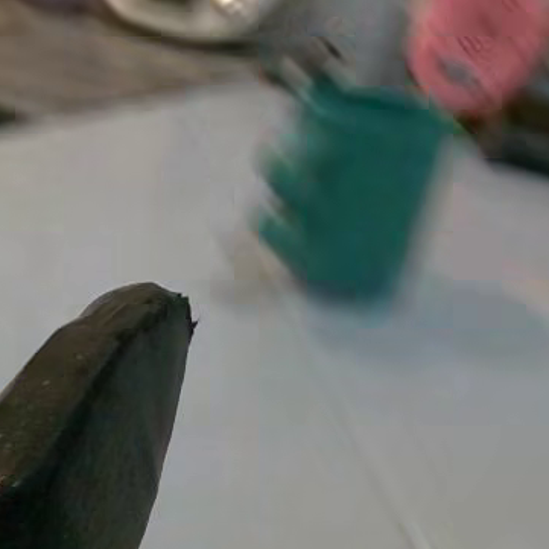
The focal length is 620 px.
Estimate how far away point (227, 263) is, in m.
0.332
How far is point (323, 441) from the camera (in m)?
0.228
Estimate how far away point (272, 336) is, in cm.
28.0
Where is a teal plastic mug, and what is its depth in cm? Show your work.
Pixel: (350, 174)
Endpoints: (264, 160), (422, 212)
Apparent span = sqrt((422 - 264)**2 + (212 - 160)**2) = 166 px
Real span ~ 7.4 cm
Depth = focal length * real span / apparent span = 620 * 7.4 / 166 = 27.6 cm
